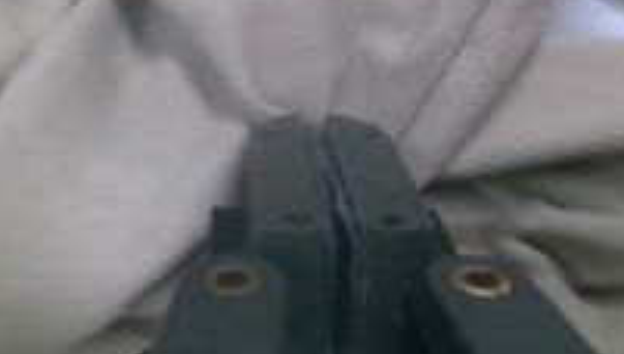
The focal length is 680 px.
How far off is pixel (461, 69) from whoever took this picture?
Pixel (461, 69) sits about 0.107 meters away.

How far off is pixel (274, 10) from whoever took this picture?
Pixel (274, 10) sits about 0.109 meters away.

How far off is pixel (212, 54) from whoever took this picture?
Pixel (212, 54) sits about 0.106 meters away.

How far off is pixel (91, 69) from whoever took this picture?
Pixel (91, 69) sits about 0.108 meters away.

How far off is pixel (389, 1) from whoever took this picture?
Pixel (389, 1) sits about 0.111 meters away.

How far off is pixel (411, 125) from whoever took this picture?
Pixel (411, 125) sits about 0.108 meters away.

